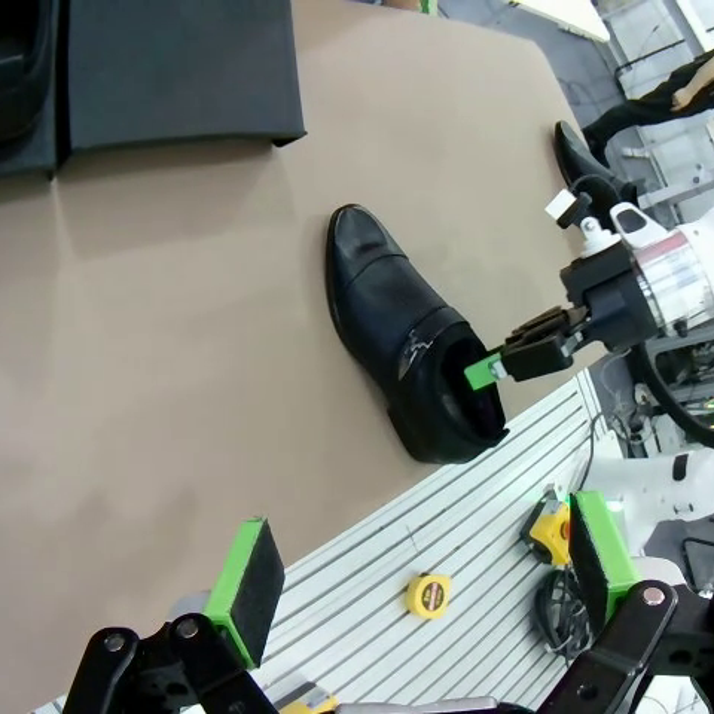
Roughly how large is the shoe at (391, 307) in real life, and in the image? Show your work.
Actual size ≈ 27.0 cm
Edge pixels: (335, 213), (478, 453)
Size in the image = √((478 − 335)² + (453 − 213)²) = 279 px
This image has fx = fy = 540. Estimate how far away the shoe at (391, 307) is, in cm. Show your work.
Depth = focal length × actual size / size in the image = 540 × 27.0 / 279 = 52.3 cm
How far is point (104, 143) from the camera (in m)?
0.329
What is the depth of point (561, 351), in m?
0.450
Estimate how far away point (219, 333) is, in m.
0.436
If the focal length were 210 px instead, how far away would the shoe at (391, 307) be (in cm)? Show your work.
Depth = focal length × actual size / size in the image = 210 × 27.0 / 279 = 20.3 cm
